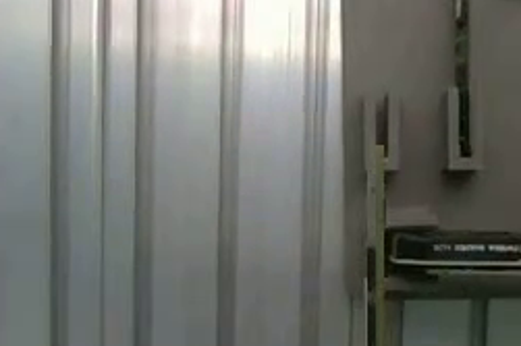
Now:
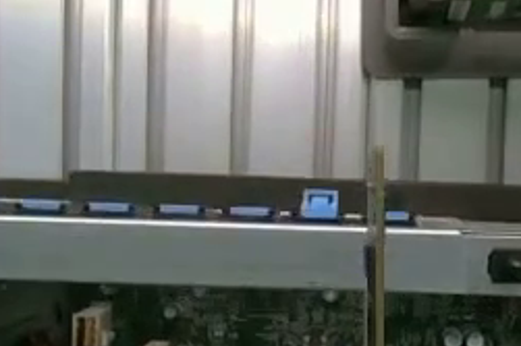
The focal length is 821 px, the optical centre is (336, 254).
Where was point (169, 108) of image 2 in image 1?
[155, 329]
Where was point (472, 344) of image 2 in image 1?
out of view
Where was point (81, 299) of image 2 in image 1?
out of view
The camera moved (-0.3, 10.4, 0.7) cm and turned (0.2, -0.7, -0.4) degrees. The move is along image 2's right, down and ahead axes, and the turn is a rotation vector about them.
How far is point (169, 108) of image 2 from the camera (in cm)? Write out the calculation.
In image 1: (155, 329)
Lens distortion: small
Without the rotation = (155, 329) rotated by (-0.2, 0.7, 0.4) degrees = (165, 330)
Shift in y = 330 - 108 = 222 px
Pixels from centre = 330 - 254 = 76 px
Depth = (focal length * move down - pixels from centre * move ahead) / shift = (821 * 10.4 - 76 * 0.7) / 222 = (8538.4 - 53.2) / 222 = 8485.2 / 222 = 38.2 cm
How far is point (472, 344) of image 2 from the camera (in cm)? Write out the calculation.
In image 1: out of view, so can't triangulate
Depth by eye ~ 36.1 cm
